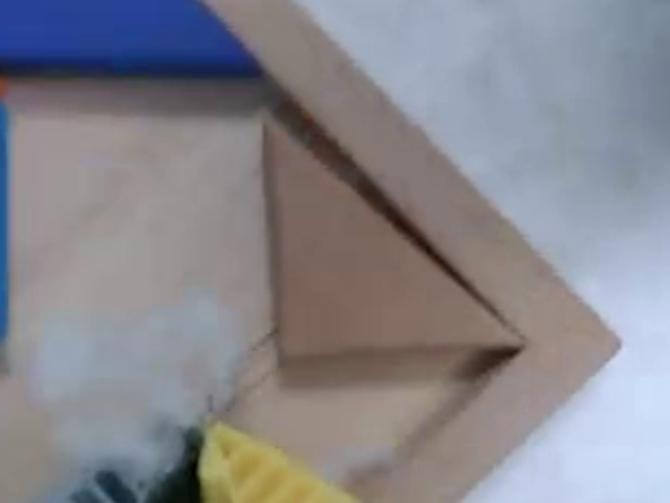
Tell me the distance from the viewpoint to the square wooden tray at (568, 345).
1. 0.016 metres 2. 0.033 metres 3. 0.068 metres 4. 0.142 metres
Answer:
4
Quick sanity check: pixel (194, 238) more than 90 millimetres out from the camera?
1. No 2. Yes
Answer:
2
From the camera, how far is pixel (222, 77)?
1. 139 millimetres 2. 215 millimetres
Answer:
1
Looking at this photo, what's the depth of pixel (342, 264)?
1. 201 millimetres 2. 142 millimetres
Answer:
2
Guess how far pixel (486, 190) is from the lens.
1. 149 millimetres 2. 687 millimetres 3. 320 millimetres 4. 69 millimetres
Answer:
1
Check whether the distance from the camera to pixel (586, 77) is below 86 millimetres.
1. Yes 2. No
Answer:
2
